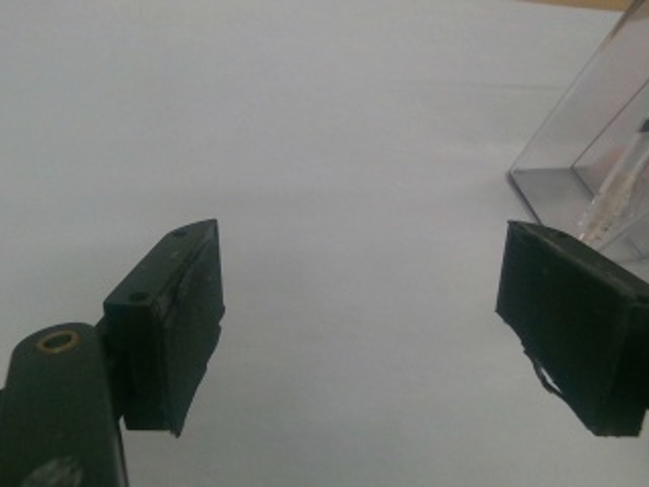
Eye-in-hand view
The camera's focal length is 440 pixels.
[INFO] viewer distance to pixel 544,348: 3.4 in.
[INFO] pixel 384,216 → pixel 372,214 length: 0.2 in.
[INFO] pixel 88,108 depth (from camera): 7.4 in.
[INFO] pixel 617,317 → pixel 544,348 length: 0.8 in.
[INFO] point-to-point distance pixel 268,216–pixel 558,173: 5.6 in.
[INFO] deeper of pixel 384,216 and pixel 617,317: Pixel 384,216.
